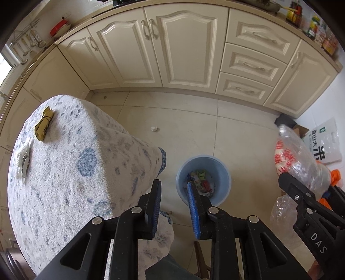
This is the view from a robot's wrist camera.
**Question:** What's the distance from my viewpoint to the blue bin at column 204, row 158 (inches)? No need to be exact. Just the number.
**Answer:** 24

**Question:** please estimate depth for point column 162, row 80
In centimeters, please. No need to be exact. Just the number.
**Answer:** 89

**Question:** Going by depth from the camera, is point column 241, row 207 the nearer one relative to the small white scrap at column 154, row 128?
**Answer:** yes

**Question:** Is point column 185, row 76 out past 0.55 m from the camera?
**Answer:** yes

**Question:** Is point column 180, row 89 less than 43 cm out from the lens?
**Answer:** no

